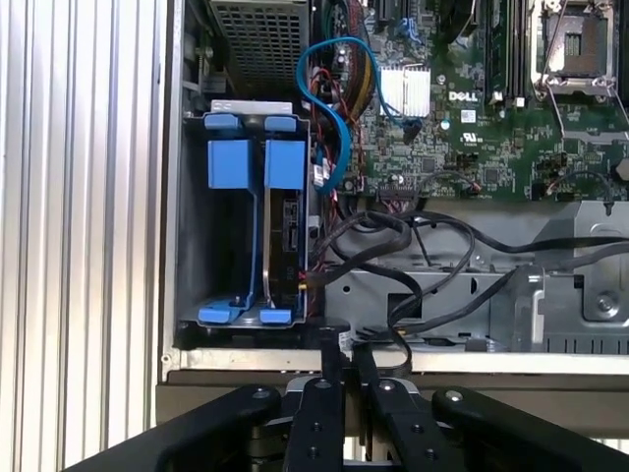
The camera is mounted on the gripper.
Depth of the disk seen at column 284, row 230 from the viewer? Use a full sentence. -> The camera is 21.7cm from the disk seen at column 284, row 230.
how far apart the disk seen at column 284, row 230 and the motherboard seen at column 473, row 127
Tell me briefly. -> The distance is about 23.2cm.
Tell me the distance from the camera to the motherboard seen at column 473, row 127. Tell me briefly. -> It's 35.2cm away.
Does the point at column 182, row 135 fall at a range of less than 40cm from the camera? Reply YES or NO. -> YES
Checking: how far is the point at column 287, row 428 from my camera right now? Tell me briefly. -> It's 9.7cm away.
